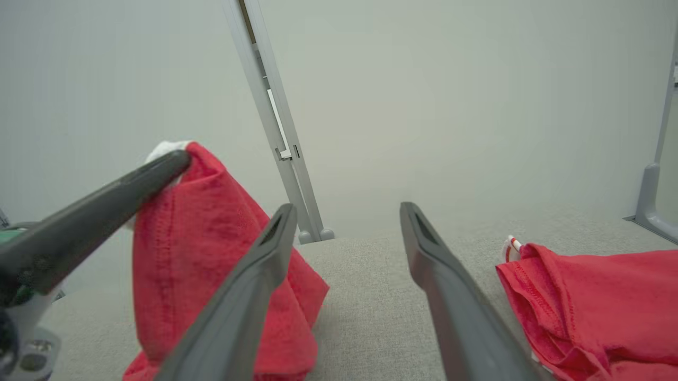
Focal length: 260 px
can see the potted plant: 0
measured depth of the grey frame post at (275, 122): 0.691 m
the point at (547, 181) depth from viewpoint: 0.723 m
